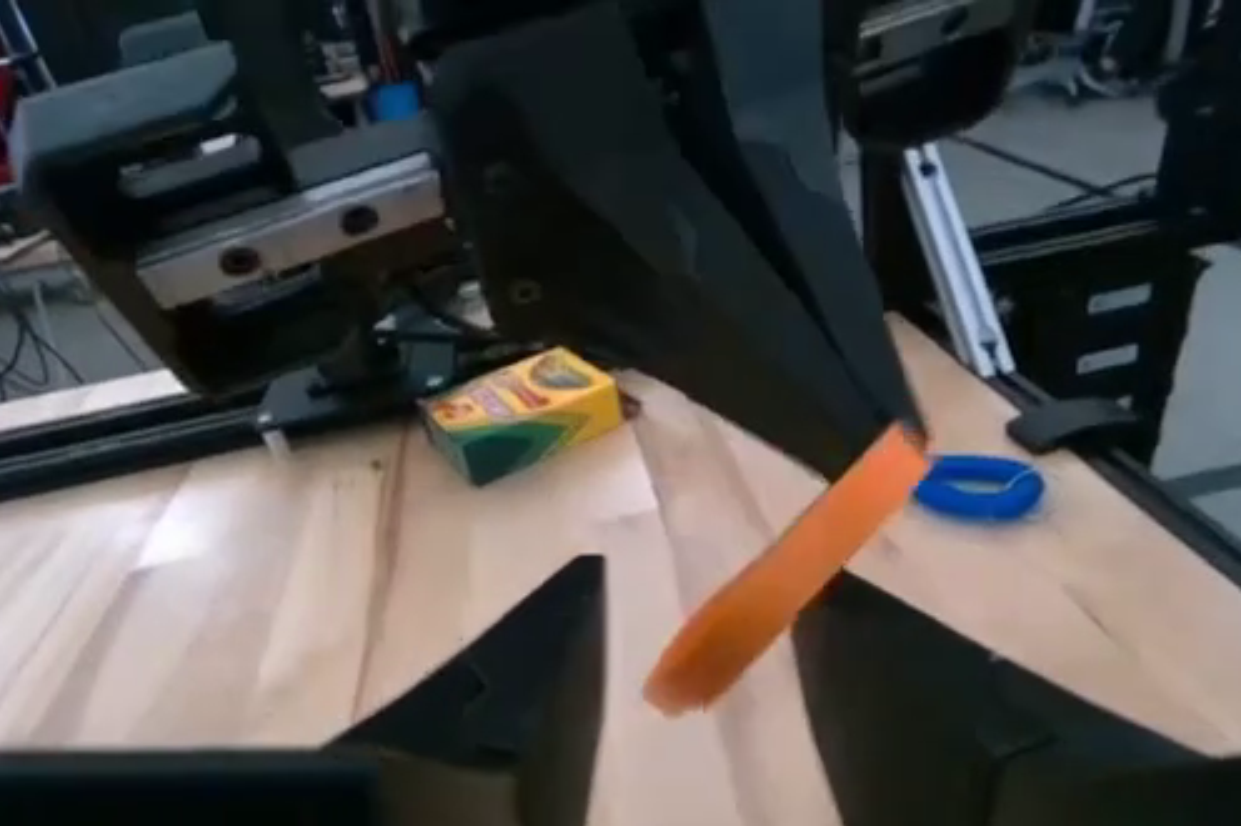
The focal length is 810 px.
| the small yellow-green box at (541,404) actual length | 10.3 centimetres |
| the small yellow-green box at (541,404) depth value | 45.2 centimetres |
